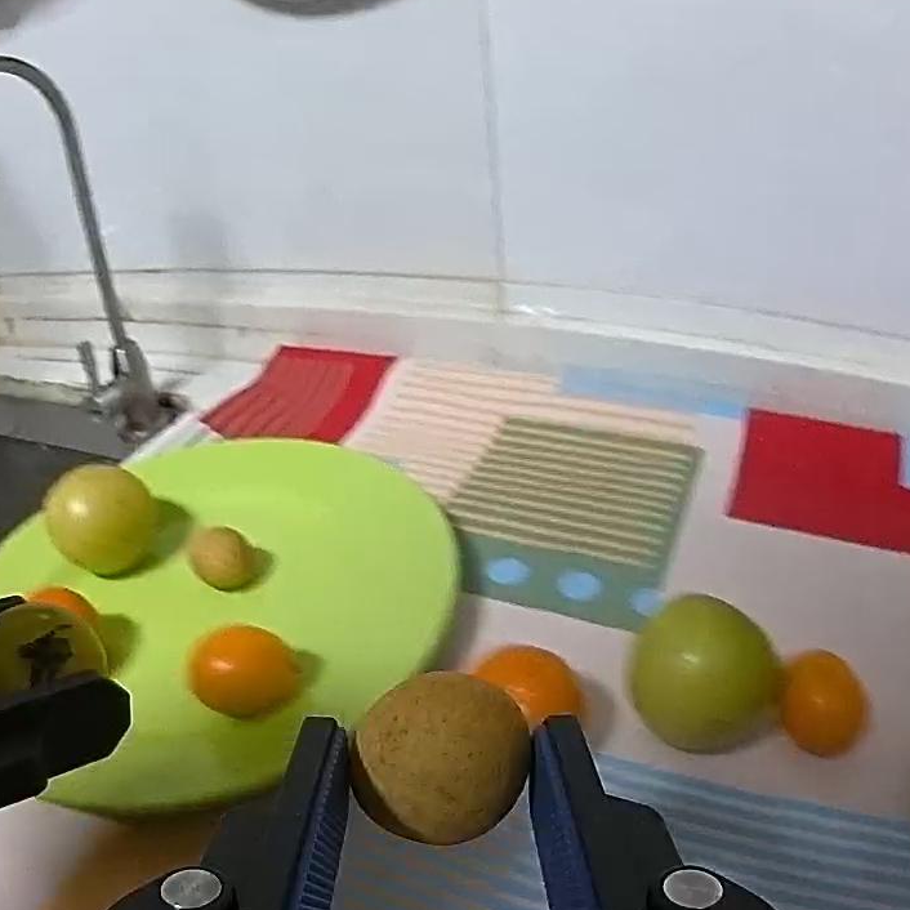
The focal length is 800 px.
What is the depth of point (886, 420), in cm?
37.4
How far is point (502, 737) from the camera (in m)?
0.114
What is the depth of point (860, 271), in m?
0.353
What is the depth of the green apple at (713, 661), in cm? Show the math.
Physical size ~ 4.6 cm
Endpoints: (649, 726), (753, 622)
Apparent size = sqrt((753 - 649)**2 + (726 - 622)**2) = 147 px
Distance from the camera = focal length * physical size / apparent size = 800 * 4.6 / 147 = 25.0 cm
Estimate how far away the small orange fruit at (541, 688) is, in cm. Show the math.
Physical size ~ 3.0 cm
Endpoints: (499, 650), (568, 713)
Apparent size = sqrt((568 - 499)**2 + (713 - 650)**2) = 93 px
Distance from the camera = focal length * physical size / apparent size = 800 * 3.0 / 93 = 25.8 cm
